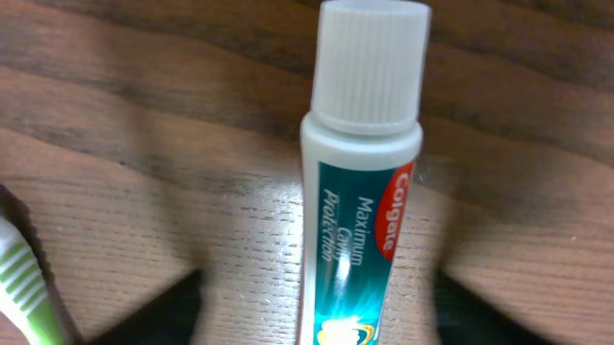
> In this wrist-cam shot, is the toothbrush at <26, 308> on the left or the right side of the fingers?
left
